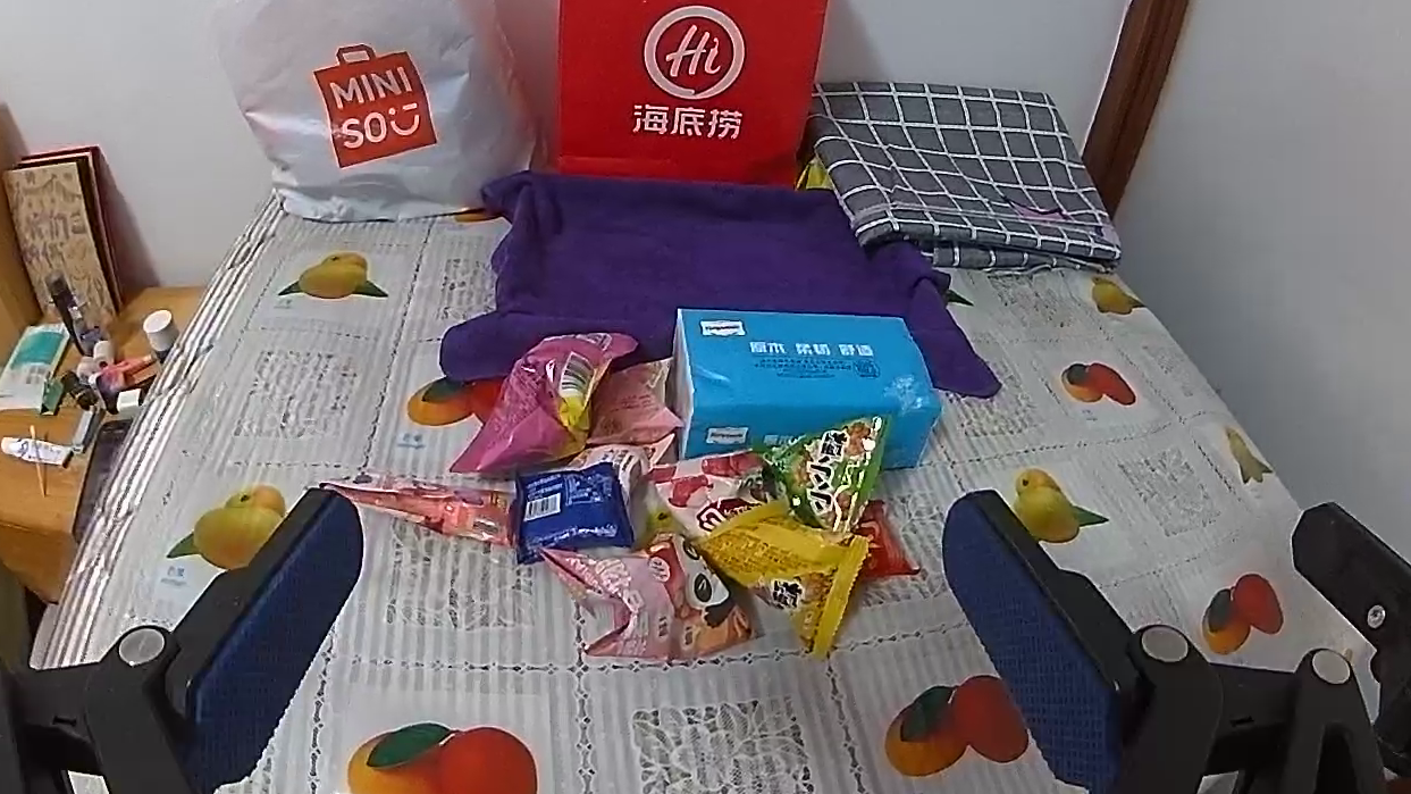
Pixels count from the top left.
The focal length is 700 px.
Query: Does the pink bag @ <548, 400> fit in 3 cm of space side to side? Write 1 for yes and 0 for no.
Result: 0
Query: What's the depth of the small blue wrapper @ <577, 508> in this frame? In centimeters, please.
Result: ~34.7 cm
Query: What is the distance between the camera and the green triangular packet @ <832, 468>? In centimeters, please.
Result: ~34.8 cm
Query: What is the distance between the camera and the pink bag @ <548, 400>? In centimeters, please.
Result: ~37.4 cm
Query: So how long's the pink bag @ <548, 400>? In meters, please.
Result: ~0.096 m
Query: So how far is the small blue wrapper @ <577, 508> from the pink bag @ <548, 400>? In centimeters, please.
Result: ~6.2 cm
